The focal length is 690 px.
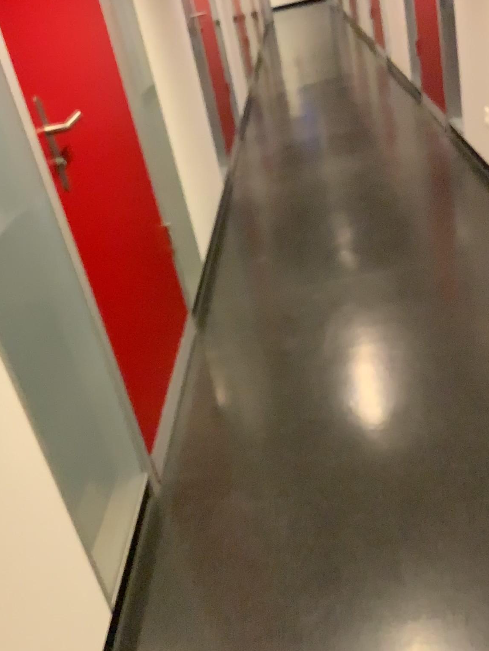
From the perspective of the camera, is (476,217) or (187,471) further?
(476,217)

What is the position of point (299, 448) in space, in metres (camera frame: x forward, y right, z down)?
(2.11, 0.17, 0.37)

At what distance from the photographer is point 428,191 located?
3805 millimetres

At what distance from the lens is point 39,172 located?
159cm

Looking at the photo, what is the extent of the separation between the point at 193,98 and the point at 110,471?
283 centimetres

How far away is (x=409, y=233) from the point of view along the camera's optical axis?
3374 millimetres

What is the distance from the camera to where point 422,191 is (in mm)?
3828

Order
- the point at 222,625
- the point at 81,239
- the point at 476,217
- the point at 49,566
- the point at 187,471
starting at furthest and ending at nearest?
the point at 476,217
the point at 187,471
the point at 81,239
the point at 222,625
the point at 49,566

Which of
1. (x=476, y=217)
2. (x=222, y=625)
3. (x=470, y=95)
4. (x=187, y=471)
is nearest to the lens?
(x=222, y=625)

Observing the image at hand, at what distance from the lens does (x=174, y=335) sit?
250 centimetres

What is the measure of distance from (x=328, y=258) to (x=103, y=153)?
148cm

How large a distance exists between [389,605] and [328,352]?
114 cm

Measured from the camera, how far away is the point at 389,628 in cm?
150

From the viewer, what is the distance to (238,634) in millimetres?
1562

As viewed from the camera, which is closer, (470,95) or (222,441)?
(222,441)

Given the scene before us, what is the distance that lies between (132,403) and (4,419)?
848mm

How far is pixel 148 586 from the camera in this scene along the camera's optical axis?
5.73ft

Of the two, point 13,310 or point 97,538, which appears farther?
point 97,538

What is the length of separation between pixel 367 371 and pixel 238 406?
18.1 inches

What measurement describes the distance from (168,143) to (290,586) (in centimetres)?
202

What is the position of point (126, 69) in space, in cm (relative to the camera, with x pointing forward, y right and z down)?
(260, -44, -97)

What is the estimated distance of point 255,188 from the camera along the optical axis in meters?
4.50

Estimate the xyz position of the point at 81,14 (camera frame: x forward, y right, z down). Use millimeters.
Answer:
(2082, -493, -940)
